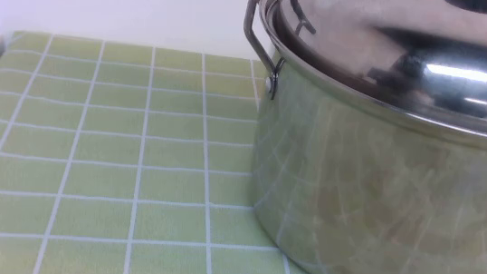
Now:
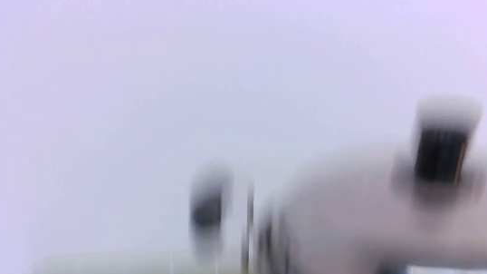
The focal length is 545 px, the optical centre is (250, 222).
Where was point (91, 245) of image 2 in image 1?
[69, 12]
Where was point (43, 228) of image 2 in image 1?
out of view
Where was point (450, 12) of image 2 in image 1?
out of view
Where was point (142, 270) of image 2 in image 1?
[123, 53]
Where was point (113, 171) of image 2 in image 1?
out of view
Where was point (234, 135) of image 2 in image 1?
out of view
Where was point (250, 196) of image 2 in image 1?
out of view
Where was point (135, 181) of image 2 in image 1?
out of view
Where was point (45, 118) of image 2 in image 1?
out of view
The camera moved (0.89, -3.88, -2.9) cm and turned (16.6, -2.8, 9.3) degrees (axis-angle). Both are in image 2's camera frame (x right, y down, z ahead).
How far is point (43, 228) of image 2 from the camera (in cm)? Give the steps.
Match in image 1: out of view, so can't triangulate
Depth ≈ 58.8 cm
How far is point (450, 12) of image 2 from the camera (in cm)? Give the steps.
Match in image 1: out of view, so can't triangulate
Depth ≈ 54.5 cm
